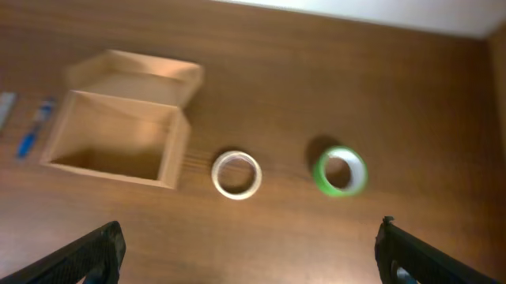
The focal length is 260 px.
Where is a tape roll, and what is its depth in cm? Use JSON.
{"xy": [343, 153], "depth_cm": 50.3}
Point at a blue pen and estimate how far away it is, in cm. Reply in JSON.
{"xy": [44, 110], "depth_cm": 53.3}
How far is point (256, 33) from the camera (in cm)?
61.8
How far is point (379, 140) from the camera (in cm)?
55.8
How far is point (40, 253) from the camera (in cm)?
45.9
